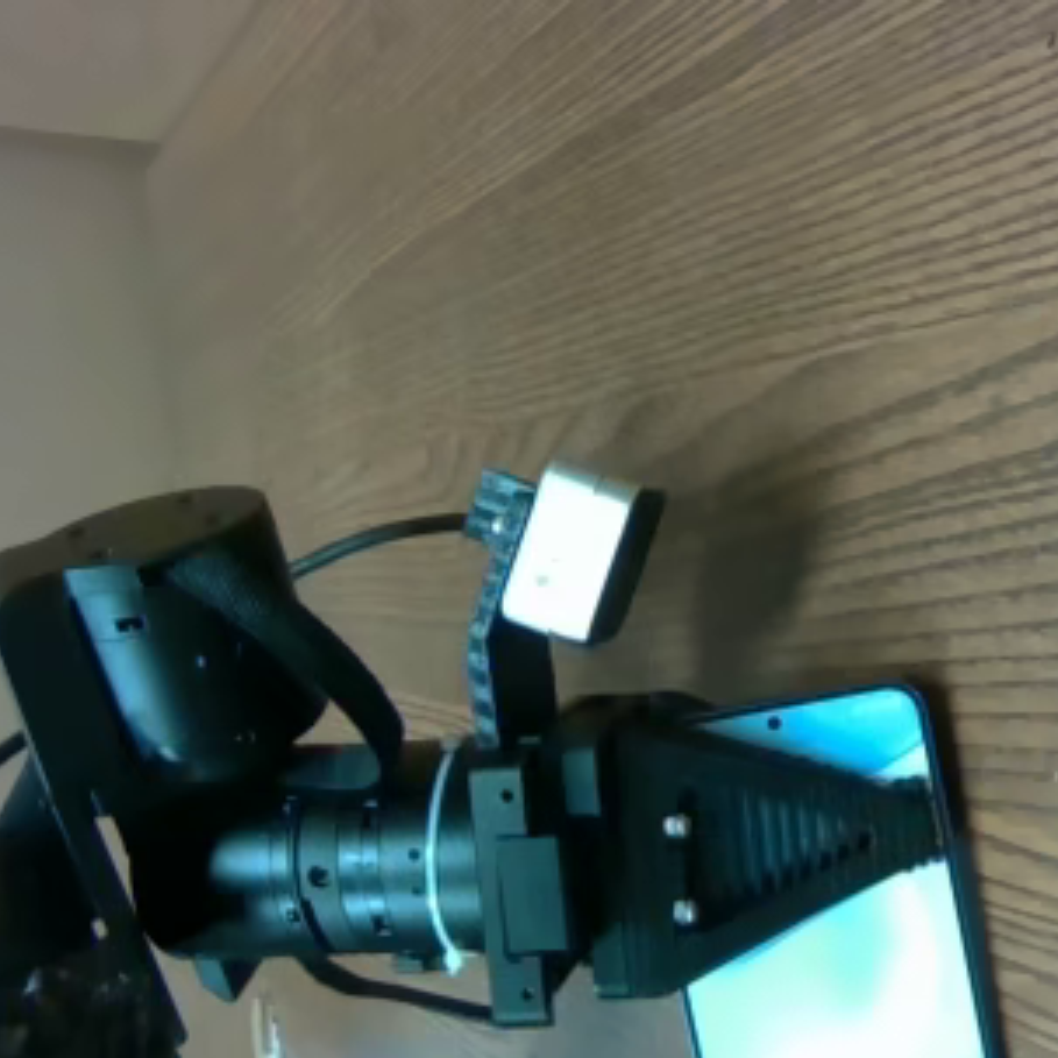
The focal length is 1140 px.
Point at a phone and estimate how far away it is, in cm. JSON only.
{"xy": [839, 1017], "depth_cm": 29.6}
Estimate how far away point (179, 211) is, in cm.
81.1
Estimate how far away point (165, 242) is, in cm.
86.3
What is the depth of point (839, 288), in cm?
29.9
